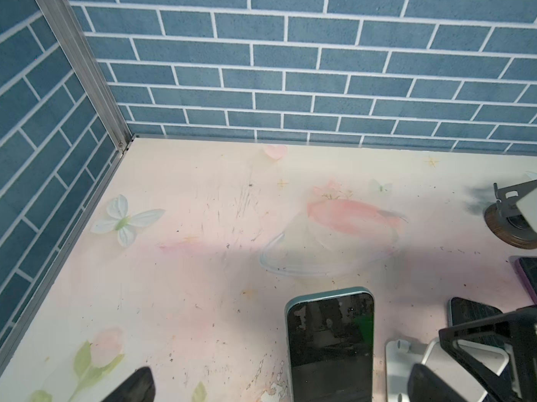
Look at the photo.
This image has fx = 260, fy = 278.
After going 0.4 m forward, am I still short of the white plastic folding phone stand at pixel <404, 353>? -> no
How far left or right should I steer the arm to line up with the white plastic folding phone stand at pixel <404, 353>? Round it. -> right 16 cm
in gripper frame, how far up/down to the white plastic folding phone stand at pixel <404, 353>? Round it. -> down 19 cm
